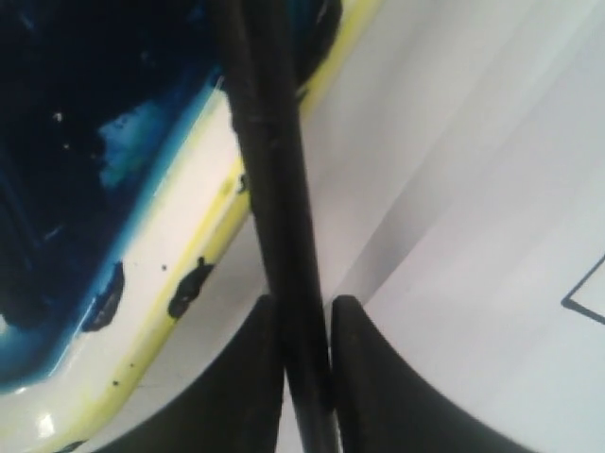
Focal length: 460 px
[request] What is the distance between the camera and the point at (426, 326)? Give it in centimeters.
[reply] 15.5
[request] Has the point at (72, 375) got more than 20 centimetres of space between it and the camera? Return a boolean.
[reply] False
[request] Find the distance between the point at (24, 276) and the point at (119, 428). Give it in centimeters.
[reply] 6.0
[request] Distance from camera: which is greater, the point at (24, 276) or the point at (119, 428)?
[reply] point at (119, 428)
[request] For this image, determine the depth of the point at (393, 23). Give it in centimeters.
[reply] 10.0
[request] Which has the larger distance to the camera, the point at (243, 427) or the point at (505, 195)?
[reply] point at (505, 195)
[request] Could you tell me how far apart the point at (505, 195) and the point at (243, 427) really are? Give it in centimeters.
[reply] 10.5
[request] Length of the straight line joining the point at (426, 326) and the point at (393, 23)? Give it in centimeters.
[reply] 9.9
